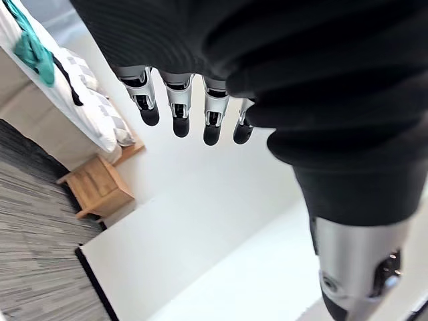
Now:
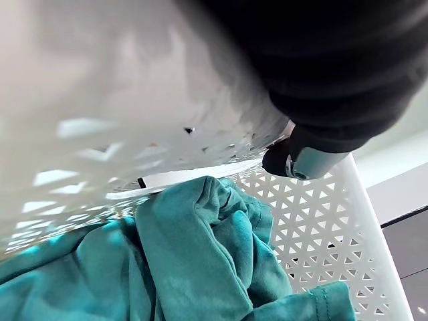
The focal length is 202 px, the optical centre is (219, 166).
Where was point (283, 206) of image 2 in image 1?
out of view
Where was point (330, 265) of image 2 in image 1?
out of view
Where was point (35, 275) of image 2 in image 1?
out of view
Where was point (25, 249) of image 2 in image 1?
out of view
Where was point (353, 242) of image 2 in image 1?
out of view
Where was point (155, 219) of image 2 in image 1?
out of view
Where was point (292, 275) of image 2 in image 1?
out of view
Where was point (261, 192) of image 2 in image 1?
out of view
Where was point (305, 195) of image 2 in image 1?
out of view
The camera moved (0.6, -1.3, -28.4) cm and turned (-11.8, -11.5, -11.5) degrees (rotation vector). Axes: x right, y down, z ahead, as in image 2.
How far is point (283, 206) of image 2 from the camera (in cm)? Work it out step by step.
Match in image 1: out of view, so can't triangulate
Estimated depth ~ 20.8 cm
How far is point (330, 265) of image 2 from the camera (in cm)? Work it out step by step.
Match in image 1: out of view, so can't triangulate
Estimated depth ~ 18.1 cm
